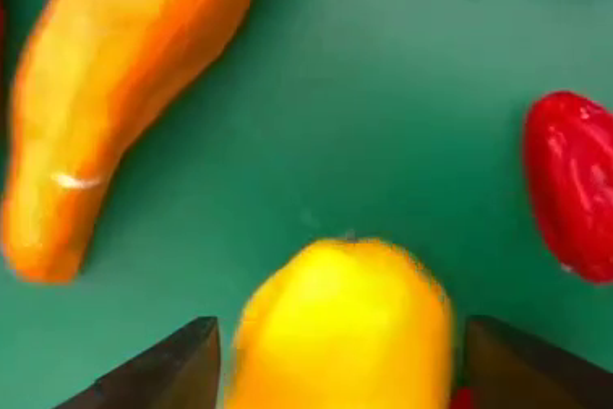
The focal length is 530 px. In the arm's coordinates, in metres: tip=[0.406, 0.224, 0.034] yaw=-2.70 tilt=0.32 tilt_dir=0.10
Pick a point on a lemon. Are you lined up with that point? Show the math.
Lemon: pixel (336, 388)
Where the gripper would land: (352, 341)
Gap right in the image ≈ 0.001 m
Gap up in the image ≈ -0.002 m
Image right, in the arm's axes = (cos(yaw), sin(yaw)) = (cos(-2.70), sin(-2.70)) = (-0.904, -0.427)
Image up, in the arm's axes = (-sin(yaw), cos(yaw)) = (0.427, -0.904)
Move = gap right × image right + gap up × image up = 0.001 × (-0.904, -0.427) + (-0.002) × (0.427, -0.904) = (-0.002, 0.001) m
Target = tip + move = (0.406, 0.224) + (-0.002, 0.001) = (0.404, 0.225) m
Length of the move = √((-0.002)² + 0.001²) = 0.002 m
Lined up (within 0.02 m)? 0.002 < 0.02, so yes
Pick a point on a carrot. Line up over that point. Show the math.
Carrot: pixel (115, 90)
Where the gripper would land: (352, 341)
Gap right in the image ≈ -0.053 m
Gap up in the image ≈ 0.051 m
Image right, in the arm's axes = (cos(yaw), sin(yaw)) = (cos(-2.70), sin(-2.70)) = (-0.904, -0.427)
Image up, in the arm's axes = (-sin(yaw), cos(yaw)) = (0.427, -0.904)
Move = gap right × image right + gap up × image up = -0.053 × (-0.904, -0.427) + 0.051 × (0.427, -0.904) = (0.070, -0.023) m
Target = tip + move = (0.406, 0.224) + (0.070, -0.023) = (0.476, 0.201) m
Length of the move = √(0.070² + (-0.023)²) = 0.074 m
Lined up to begin with (within 0.02 m)? 0.074 ≥ 0.02, so no
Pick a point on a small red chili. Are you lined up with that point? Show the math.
Small red chili: pixel (594, 185)
Where the gripper would land: (352, 341)
Gap right in the image ≈ 0.044 m
Gap up in the image ≈ 0.032 m
Image right, in the arm's axes = (cos(yaw), sin(yaw)) = (cos(-2.70), sin(-2.70)) = (-0.904, -0.427)
Image up, in the arm's axes = (-sin(yaw), cos(yaw)) = (0.427, -0.904)
Move = gap right × image right + gap up × image up = 0.044 × (-0.904, -0.427) + 0.032 × (0.427, -0.904) = (-0.026, -0.048) m
Target = tip + move = (0.406, 0.224) + (-0.026, -0.048) = (0.380, 0.176) m
Length of the move = √((-0.026)² + (-0.048)²) = 0.055 m
Lined up (within 0.02 m)? 0.055 ≥ 0.02, so no
